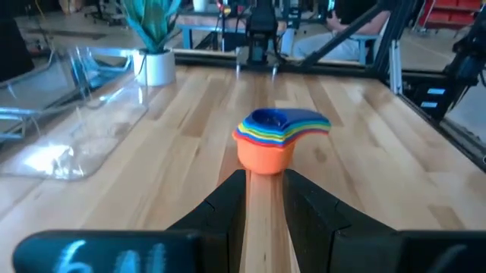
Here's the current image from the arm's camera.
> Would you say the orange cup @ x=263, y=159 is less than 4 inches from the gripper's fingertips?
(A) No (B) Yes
A
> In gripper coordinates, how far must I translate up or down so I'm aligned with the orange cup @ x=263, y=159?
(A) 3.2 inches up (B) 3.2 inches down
B
